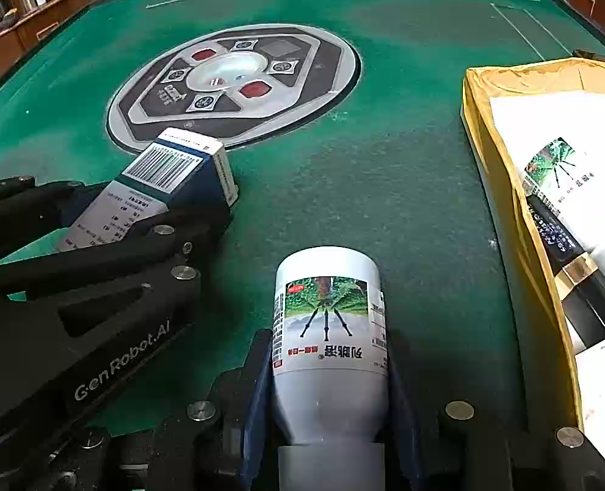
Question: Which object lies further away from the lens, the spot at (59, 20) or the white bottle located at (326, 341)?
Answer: the spot at (59, 20)

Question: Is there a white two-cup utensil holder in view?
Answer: no

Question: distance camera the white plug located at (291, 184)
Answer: can't see any white plug

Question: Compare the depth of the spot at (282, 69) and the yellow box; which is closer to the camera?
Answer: the yellow box

